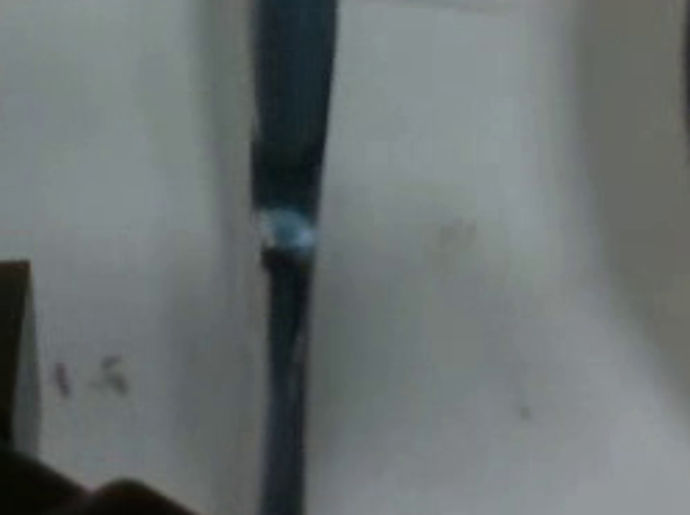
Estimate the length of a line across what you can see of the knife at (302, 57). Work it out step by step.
Physical size ~ 1.4 cm
Endpoints: (253, 56), (334, 59)
Size in the image = sqrt((334 - 253)**2 + (59 - 56)**2) = 81 px
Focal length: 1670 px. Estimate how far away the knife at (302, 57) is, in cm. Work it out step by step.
Depth = focal length * physical size / size in the image = 1670 * 1.4 / 81 = 28.9 cm
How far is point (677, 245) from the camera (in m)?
0.283
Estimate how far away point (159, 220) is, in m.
0.299
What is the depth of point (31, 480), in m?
0.126
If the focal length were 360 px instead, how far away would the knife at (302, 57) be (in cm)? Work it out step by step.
Depth = focal length * physical size / size in the image = 360 * 1.4 / 81 = 6.2 cm
